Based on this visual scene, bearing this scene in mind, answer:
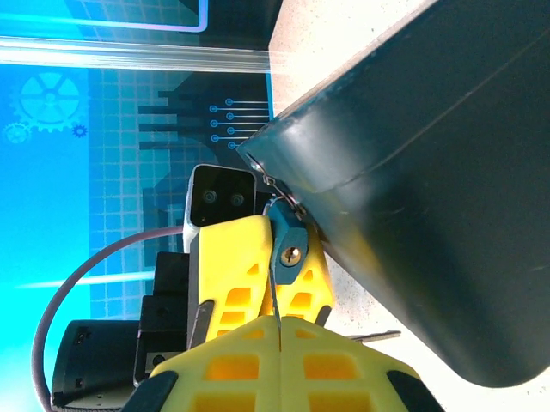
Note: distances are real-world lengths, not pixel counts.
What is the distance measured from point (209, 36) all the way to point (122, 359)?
72.4 cm

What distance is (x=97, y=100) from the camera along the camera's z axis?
75.0 centimetres

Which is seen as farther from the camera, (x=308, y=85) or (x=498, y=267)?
(x=308, y=85)

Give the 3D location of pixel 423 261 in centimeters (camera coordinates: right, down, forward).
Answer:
(2.9, 1.0, 6.6)

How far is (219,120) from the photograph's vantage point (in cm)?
80.1

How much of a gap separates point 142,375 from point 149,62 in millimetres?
775

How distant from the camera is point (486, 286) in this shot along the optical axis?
0.065 m

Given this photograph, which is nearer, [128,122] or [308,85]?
[308,85]

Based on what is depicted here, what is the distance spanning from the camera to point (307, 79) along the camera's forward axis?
1.680 ft

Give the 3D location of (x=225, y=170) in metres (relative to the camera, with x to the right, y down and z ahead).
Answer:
(-0.033, -0.025, 0.219)

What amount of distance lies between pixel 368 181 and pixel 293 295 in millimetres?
87

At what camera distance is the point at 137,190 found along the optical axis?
743mm

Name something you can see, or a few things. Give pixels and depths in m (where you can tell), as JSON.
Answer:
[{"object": "key", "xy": [275, 300]}, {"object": "blue padlock", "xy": [292, 249], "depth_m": 0.125}]

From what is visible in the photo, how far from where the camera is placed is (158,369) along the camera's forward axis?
2.56 inches

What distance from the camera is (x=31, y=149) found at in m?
0.708

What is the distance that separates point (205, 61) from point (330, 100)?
2.703 ft

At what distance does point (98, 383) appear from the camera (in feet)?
0.676

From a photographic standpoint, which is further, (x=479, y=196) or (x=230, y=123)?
(x=230, y=123)
